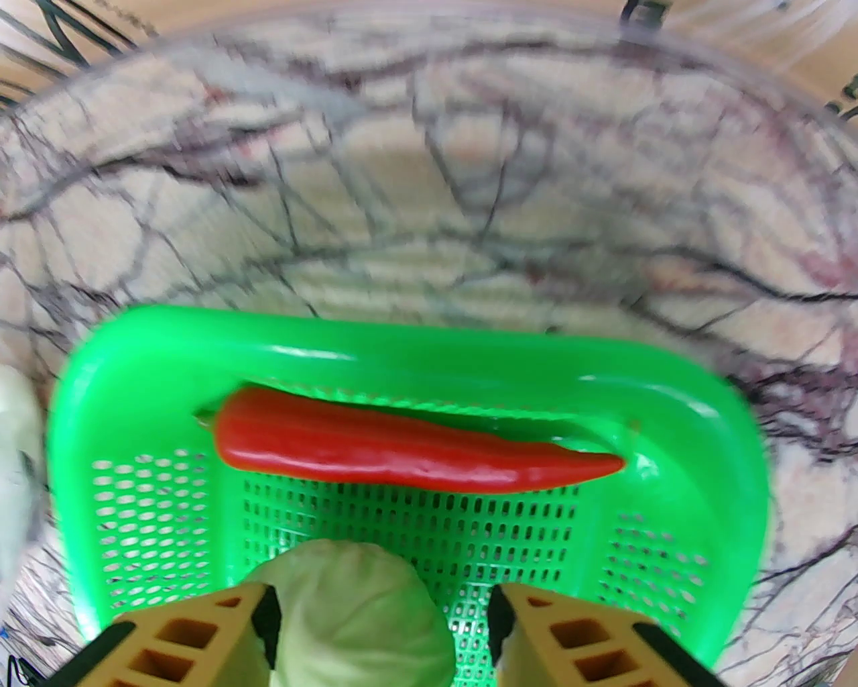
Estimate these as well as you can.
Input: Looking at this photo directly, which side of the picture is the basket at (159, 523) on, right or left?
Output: left
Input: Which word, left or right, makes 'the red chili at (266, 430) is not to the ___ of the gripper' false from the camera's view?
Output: left
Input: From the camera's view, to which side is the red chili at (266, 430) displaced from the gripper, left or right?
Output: left
